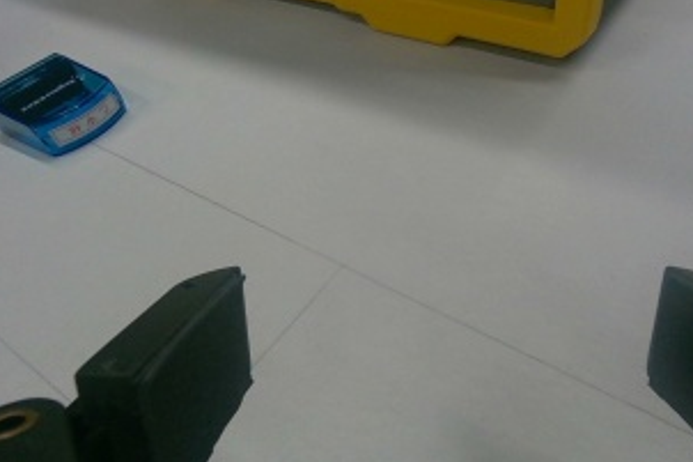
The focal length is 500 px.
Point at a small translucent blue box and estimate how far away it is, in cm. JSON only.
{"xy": [56, 104], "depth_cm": 25.7}
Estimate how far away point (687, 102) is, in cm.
23.4
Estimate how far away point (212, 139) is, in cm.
24.9
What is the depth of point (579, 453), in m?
0.141
